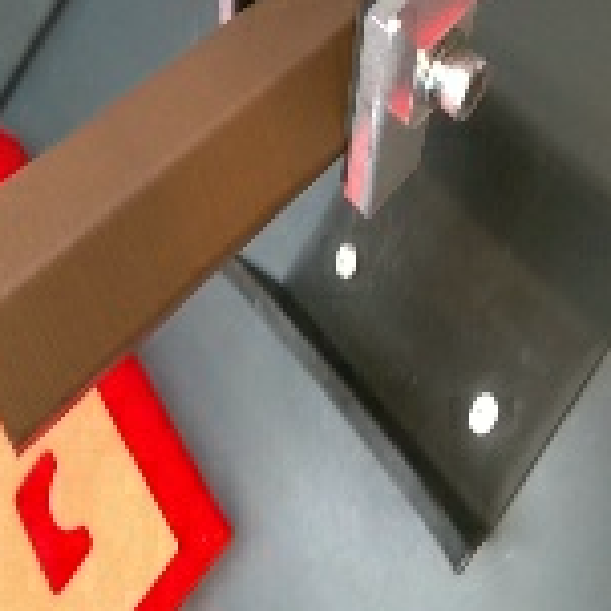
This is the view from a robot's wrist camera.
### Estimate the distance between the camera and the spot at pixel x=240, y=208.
12.7 centimeters.

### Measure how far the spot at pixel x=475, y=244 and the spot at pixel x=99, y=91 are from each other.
22.5 centimeters.

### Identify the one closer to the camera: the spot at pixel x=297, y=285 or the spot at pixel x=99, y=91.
The spot at pixel x=297, y=285.

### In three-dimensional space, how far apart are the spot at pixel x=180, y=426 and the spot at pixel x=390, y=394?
10.7 centimeters.

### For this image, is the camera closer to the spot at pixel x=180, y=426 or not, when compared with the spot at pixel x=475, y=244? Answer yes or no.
No.

